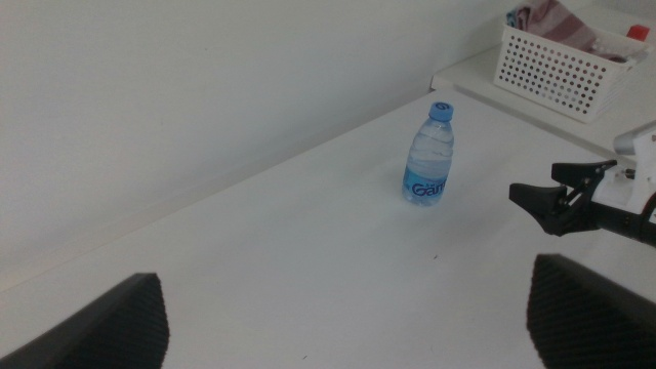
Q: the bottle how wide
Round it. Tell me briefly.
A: Edge to edge, the bottle spans 6 cm.
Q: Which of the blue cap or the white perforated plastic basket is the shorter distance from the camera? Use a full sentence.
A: In the comparison between the blue cap and the white perforated plastic basket, the closer to the camera is the blue cap.
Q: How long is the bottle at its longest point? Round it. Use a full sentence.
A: The physical length of the bottle comes to roughly 16 cm.
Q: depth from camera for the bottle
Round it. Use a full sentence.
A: Looking through the camera, the bottle is about 65 cm away.
